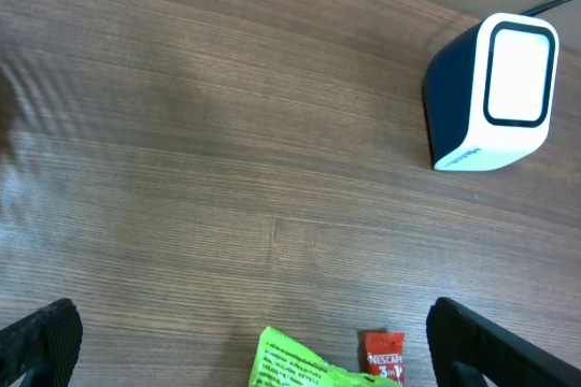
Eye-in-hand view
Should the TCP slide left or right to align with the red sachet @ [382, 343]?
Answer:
right
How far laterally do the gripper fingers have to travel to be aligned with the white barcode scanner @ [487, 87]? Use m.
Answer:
right: 0.19 m
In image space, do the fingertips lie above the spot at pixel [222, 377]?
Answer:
yes
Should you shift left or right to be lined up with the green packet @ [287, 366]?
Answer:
right
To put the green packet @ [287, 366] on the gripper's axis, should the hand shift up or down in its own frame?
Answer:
down
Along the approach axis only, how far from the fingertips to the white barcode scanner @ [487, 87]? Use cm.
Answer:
23 cm
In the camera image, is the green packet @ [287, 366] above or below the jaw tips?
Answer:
below
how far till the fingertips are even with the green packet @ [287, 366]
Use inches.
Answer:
4 in
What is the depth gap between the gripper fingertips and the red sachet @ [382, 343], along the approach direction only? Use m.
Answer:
0.13 m
